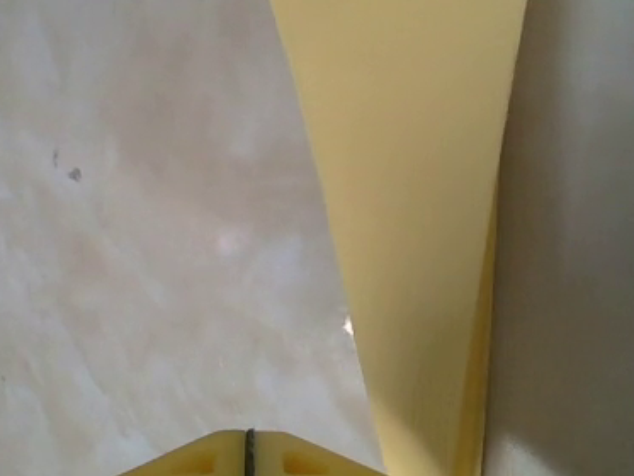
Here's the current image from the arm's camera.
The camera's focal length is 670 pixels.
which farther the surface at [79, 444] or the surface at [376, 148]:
the surface at [79, 444]
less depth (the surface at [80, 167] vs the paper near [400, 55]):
the paper near [400, 55]
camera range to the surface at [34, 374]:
19 centimetres
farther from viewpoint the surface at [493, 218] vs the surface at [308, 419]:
the surface at [308, 419]
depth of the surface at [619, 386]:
10 centimetres
